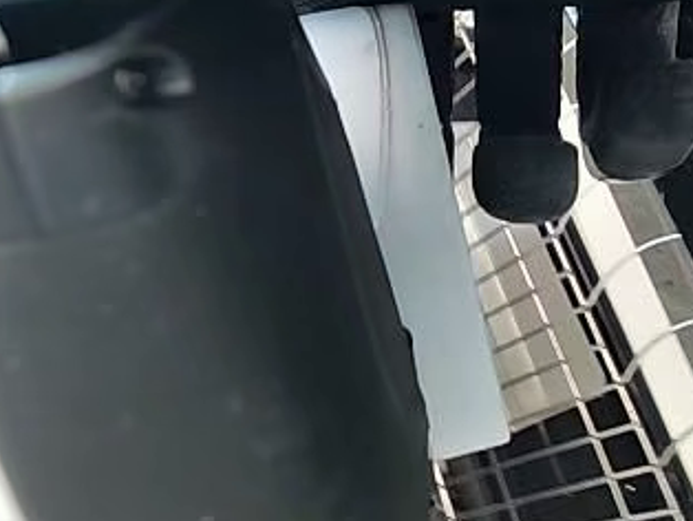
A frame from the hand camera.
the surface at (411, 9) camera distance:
9 centimetres
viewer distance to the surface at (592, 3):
10 centimetres
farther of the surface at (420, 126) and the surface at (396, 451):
The surface at (420, 126)
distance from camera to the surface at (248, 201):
5 centimetres
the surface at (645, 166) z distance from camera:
11 centimetres
